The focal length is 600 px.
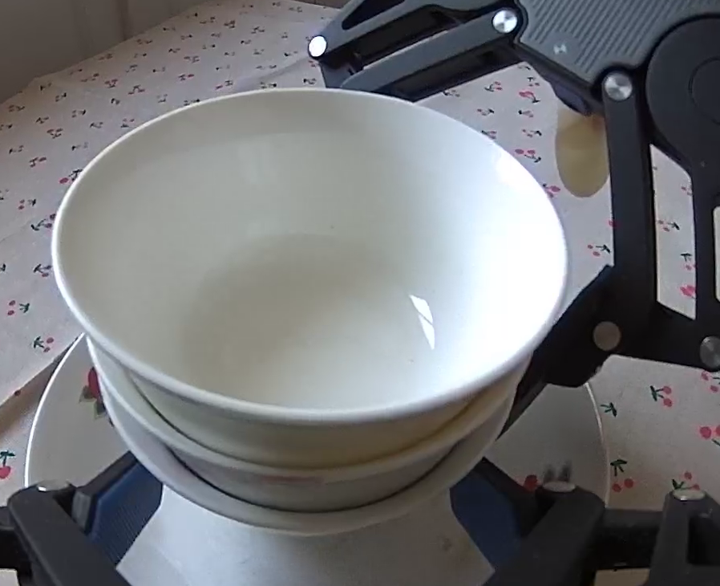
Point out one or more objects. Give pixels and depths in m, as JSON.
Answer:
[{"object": "nested white bowls", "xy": [308, 286], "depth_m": 0.164}, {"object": "wide white plate", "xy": [59, 440], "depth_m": 0.175}]

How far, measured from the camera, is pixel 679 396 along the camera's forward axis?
0.234m

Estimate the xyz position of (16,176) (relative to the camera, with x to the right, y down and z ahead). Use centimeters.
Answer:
(-23.0, -8.1, 35.1)

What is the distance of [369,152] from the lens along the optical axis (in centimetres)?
16.2

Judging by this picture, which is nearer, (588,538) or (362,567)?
(588,538)

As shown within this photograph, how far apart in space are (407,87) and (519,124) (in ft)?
0.804

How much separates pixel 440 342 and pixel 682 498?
7.4 centimetres

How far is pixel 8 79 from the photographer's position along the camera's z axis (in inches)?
23.90

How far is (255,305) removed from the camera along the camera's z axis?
0.158m

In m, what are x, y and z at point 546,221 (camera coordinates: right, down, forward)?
(0.040, -0.015, 0.124)

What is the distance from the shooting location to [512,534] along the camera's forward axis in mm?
103

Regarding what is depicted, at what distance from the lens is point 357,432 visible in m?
0.093

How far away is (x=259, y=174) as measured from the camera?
0.163m

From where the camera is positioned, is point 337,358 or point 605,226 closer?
point 337,358

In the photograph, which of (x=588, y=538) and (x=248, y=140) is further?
(x=248, y=140)

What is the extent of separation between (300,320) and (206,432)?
6.6 cm

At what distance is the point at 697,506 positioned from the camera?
9.1 centimetres

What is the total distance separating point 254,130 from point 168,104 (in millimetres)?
294
